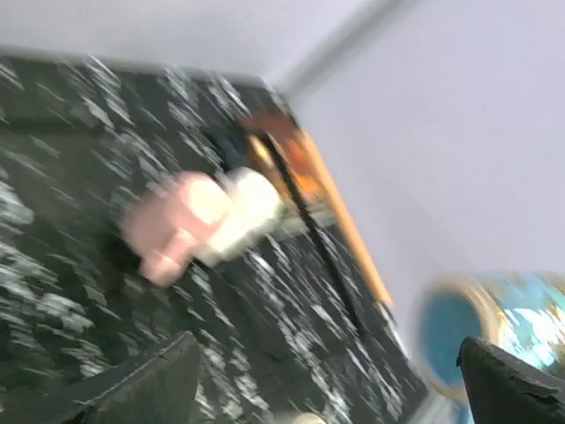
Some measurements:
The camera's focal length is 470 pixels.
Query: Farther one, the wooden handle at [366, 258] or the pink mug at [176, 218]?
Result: The wooden handle
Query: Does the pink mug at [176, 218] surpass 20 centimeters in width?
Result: No
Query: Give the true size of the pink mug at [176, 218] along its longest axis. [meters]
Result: 0.128 meters
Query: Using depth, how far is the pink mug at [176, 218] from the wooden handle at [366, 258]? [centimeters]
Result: 24.1 centimeters
